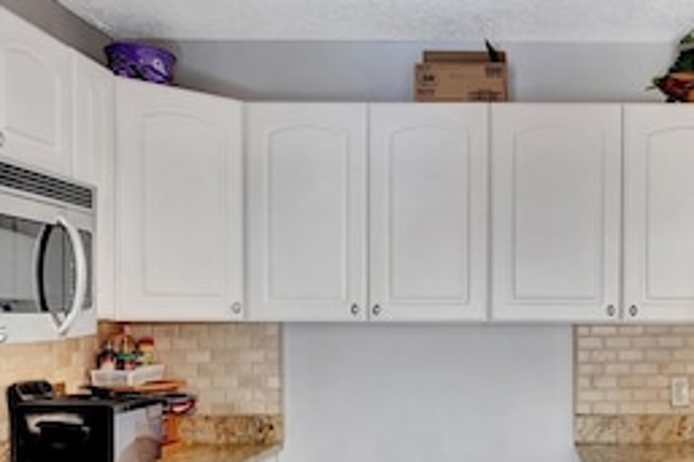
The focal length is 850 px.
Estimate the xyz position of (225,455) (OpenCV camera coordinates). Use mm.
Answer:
(-413, 793, 3076)

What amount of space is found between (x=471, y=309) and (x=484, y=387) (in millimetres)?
433

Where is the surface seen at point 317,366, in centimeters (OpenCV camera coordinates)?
(-11, 54, 343)

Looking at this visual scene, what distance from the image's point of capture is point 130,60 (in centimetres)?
332

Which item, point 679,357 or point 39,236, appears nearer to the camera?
point 39,236

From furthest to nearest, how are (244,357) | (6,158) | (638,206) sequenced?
(244,357), (638,206), (6,158)

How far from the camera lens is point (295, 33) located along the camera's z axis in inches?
139

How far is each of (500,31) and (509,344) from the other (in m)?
1.20

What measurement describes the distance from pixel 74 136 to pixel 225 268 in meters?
0.65

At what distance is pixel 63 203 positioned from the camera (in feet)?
8.67

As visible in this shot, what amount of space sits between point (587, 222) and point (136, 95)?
160 centimetres

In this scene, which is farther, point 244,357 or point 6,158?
point 244,357

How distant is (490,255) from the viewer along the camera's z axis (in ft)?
9.93

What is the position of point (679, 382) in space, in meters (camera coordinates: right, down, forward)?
(1.28, 0.58, 3.10)

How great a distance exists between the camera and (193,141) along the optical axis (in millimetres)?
3211

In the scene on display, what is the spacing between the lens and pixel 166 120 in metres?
3.20

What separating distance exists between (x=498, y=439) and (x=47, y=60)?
197 centimetres

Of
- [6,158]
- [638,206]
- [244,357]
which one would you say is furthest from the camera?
[244,357]

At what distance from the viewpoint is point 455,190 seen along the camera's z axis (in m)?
3.08

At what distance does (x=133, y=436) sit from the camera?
284 cm

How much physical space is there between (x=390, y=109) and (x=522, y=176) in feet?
1.74

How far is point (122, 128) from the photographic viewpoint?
315 cm
